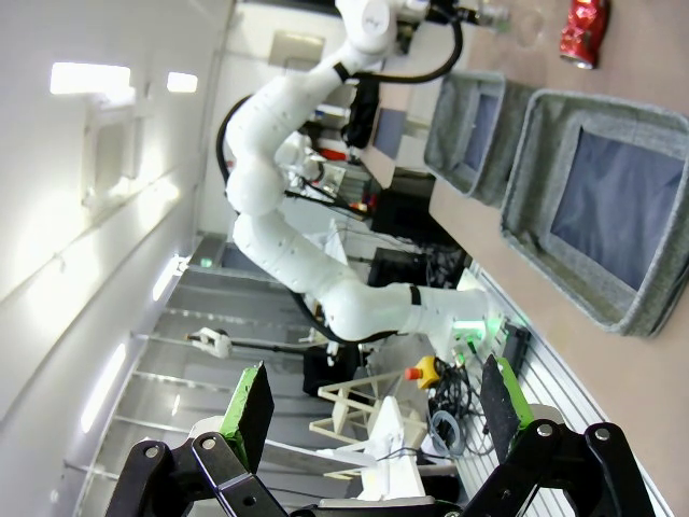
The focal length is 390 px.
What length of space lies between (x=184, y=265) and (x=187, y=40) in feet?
9.73

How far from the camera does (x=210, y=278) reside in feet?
17.06

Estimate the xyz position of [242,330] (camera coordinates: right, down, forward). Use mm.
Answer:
(-1167, 722, 4506)

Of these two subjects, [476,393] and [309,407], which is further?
[309,407]

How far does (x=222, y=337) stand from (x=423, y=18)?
1.85m

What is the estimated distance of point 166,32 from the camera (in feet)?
9.73

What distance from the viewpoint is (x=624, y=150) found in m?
0.38

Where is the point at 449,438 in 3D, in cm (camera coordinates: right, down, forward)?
(28.9, 45.9, 97.1)

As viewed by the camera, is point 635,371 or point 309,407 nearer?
point 635,371

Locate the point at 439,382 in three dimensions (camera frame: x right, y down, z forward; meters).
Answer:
(0.280, 0.327, 1.078)

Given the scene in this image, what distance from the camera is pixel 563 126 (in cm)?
48.0

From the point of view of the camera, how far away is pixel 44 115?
157.4 cm

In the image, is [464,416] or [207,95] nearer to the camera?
[464,416]

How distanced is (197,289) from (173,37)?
3.11 meters

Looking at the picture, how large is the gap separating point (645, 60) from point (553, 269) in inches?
12.09

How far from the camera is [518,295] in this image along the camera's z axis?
0.59 m

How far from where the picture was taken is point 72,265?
2.18 m

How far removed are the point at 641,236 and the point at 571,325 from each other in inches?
6.27

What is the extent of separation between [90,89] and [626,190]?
9.033 ft

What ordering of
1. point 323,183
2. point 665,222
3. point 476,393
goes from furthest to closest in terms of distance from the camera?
point 323,183
point 476,393
point 665,222

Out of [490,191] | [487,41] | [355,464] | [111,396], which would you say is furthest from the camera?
[111,396]

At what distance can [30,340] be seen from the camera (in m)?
1.72

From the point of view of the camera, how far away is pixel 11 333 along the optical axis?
1.52 m
